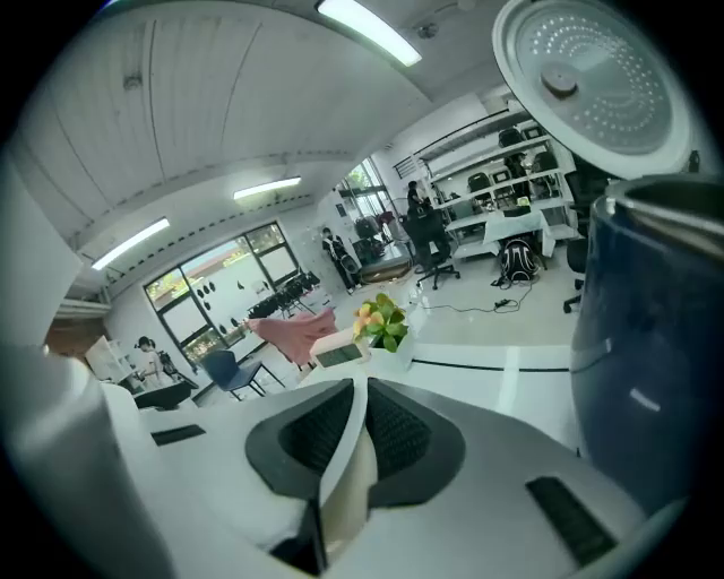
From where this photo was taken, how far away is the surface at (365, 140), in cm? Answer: about 273 cm
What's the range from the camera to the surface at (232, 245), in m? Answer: about 3.41 m
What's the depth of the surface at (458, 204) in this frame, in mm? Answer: about 2884 mm
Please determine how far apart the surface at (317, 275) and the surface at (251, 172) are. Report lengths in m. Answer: about 2.70 m
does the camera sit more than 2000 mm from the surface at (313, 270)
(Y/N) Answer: Y
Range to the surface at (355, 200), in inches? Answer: about 199 in
